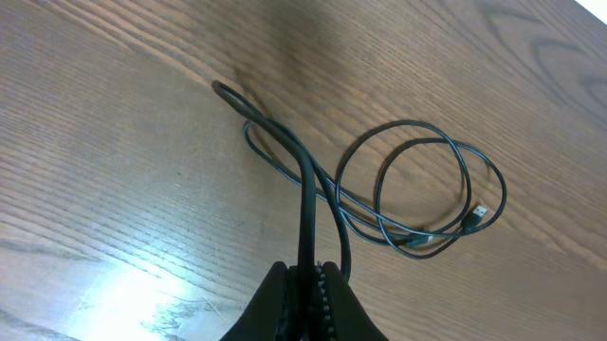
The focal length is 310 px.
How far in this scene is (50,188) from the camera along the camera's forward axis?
25.9 centimetres

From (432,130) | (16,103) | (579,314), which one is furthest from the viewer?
(579,314)

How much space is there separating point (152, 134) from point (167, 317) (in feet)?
0.56

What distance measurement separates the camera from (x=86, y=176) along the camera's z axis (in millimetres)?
267

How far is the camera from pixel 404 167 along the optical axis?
0.35 meters

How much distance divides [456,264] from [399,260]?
0.262 feet

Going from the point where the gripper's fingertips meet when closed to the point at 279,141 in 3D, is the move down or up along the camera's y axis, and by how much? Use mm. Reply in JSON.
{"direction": "up", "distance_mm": 63}

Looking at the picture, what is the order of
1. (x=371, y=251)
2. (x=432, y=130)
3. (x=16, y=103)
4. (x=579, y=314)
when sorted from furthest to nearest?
(x=579, y=314) → (x=432, y=130) → (x=371, y=251) → (x=16, y=103)

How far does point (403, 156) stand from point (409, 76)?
0.314 ft

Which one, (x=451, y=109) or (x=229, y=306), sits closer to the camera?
(x=229, y=306)

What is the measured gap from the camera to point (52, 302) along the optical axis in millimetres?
258

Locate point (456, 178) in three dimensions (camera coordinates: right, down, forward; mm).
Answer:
(184, 10, 376)

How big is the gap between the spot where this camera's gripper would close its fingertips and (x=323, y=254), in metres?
0.24

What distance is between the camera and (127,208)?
10.83 inches

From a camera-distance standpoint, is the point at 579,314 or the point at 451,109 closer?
the point at 451,109

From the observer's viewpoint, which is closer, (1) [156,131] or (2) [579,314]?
(1) [156,131]

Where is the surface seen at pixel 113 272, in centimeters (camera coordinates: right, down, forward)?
(-17.1, 9.0, 27.1)

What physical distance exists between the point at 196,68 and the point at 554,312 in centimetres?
54.3

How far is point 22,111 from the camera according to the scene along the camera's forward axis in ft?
0.84

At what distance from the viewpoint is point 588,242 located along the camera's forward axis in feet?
1.43

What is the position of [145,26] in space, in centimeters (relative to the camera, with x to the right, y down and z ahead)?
(-14.9, -13.4, 28.4)

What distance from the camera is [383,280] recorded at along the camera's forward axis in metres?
0.34

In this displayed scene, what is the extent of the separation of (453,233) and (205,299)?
28.8 cm

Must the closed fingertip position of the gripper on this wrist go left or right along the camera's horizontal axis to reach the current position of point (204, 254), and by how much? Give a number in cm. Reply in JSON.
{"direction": "left", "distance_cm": 9.5}

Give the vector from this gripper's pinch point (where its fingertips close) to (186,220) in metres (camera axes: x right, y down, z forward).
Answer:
(-0.111, 0.013, 0.193)

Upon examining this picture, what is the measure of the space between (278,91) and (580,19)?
47.0 centimetres

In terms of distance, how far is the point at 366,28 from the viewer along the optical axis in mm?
348
